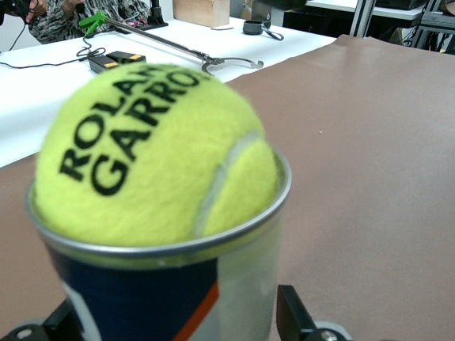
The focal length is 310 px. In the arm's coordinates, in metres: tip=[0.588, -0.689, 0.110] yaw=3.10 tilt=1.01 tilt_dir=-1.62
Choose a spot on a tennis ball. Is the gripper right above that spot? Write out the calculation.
Tennis ball: pixel (155, 156)
Spot straight below the gripper: (187, 302)
Gap right in the picture: about -0.003 m
Gap up in the picture: about -0.023 m (measured in the arm's xy plane; from this camera angle, the point appears above the landing spot)
Picture right, in the arm's axes = (cos(yaw), sin(yaw)) = (cos(3.10), sin(3.10)) = (-0.999, 0.042)
Picture up, in the arm's axes = (-sin(yaw), cos(yaw)) = (-0.042, -0.999)
Move = gap right * picture right + gap up * picture up = -0.003 * (-0.999, 0.042) + (-0.023) * (-0.042, -0.999) = (0.004, 0.023) m
New position = tip + move = (0.588, -0.689) + (0.004, 0.023) = (0.592, -0.666) m
Distance to move = sqrt(0.004^2 + 0.023^2) = 0.023 m
Lined up (within 0.02 m)? 0.023 >= 0.02, so no
